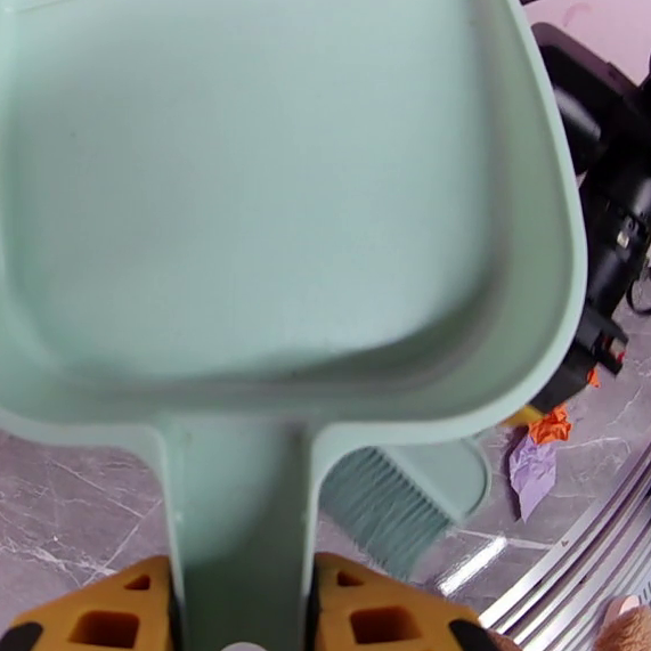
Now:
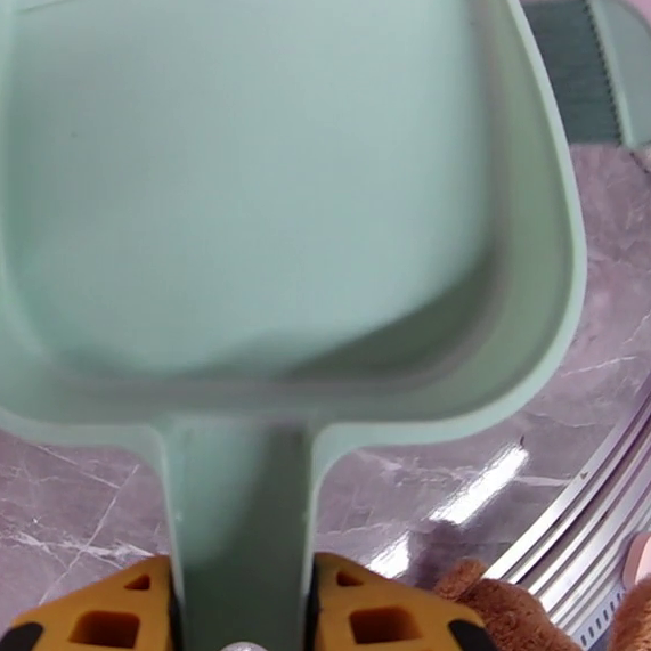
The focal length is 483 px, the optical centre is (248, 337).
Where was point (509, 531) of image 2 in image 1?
[493, 588]
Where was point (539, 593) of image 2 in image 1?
[522, 644]
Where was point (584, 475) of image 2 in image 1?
[565, 543]
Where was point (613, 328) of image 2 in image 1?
[599, 411]
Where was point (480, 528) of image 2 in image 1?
[467, 584]
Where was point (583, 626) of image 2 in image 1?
out of view
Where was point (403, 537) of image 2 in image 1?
hidden
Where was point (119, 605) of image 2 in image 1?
on the gripper
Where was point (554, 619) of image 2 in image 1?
out of view
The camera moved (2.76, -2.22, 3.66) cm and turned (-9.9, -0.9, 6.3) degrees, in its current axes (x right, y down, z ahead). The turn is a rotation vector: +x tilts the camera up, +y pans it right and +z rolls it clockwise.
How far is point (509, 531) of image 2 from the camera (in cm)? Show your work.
Match in image 1: (493, 588)
Lens distortion: too large to triangulate
Estimated depth ≈ 30.2 cm
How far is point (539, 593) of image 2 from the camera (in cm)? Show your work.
Match in image 1: (522, 644)
Lens distortion: too large to triangulate
Estimated depth ≈ 29.3 cm
